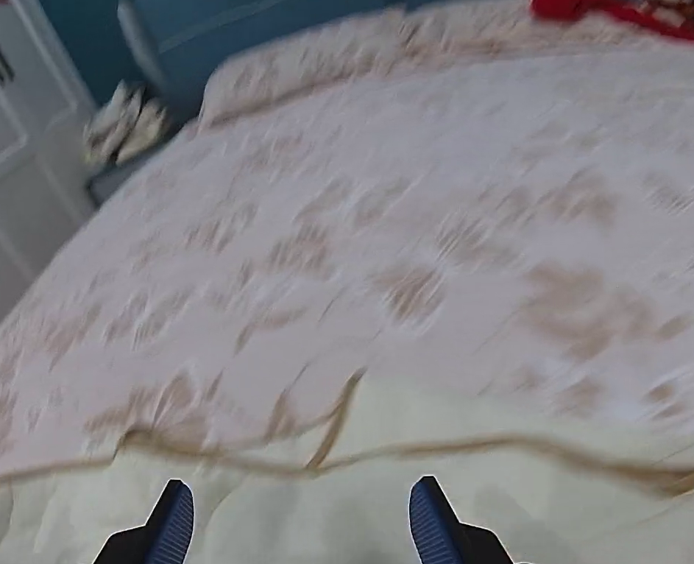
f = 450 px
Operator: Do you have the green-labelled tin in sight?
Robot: No
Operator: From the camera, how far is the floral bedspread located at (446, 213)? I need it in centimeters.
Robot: 43.9 centimeters
